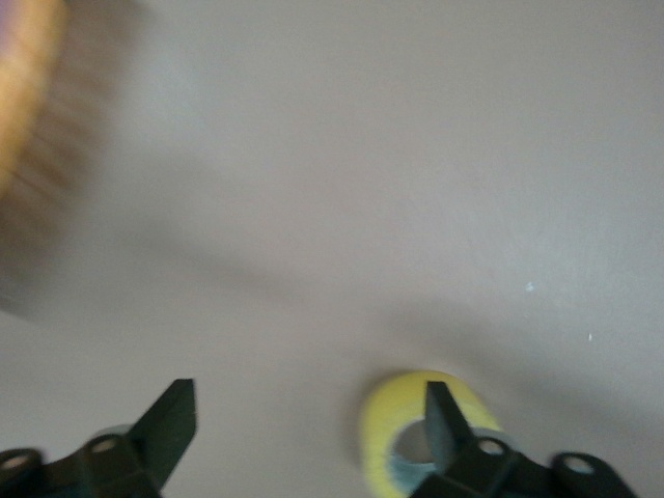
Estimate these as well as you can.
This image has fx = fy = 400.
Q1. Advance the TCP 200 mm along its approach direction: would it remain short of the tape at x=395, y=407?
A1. No

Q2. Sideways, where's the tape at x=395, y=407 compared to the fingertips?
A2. Estimate: 5.9 cm to the right.

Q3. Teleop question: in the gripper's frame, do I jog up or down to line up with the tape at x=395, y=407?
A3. The gripper should go down.

